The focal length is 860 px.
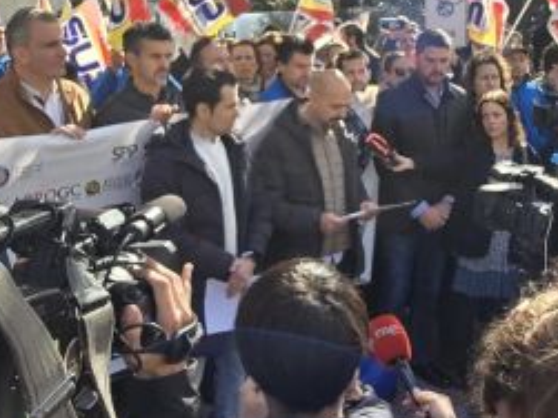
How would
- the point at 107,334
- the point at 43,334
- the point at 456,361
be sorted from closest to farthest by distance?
the point at 43,334 < the point at 107,334 < the point at 456,361

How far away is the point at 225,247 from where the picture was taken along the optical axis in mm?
3946

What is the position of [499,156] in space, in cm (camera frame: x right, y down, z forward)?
(128, -30, 489)

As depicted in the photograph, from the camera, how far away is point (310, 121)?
437cm

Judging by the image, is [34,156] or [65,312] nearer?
[65,312]

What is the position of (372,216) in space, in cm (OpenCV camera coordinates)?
(51, 4, 463)

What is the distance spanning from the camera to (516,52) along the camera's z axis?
8.27 meters

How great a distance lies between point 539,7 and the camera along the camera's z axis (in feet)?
71.1

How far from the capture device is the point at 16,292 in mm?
1078

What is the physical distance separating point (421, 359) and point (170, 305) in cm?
391

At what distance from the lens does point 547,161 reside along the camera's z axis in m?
5.70

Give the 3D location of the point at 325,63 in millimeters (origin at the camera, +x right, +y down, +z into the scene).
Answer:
(323, -994, 5804)

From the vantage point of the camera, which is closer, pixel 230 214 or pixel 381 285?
pixel 230 214

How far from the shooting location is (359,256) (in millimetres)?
4820

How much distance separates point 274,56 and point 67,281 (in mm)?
5913

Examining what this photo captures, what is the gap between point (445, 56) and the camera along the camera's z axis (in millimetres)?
5151

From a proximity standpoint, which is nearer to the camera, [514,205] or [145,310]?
[145,310]

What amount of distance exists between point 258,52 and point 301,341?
19.5ft

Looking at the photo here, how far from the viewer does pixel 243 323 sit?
1670mm

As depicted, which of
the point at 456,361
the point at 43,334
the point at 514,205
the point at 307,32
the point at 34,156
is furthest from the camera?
the point at 307,32

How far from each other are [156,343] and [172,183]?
2.51m

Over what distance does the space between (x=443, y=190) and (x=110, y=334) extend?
3992 mm

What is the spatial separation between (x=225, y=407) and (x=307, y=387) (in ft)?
8.16
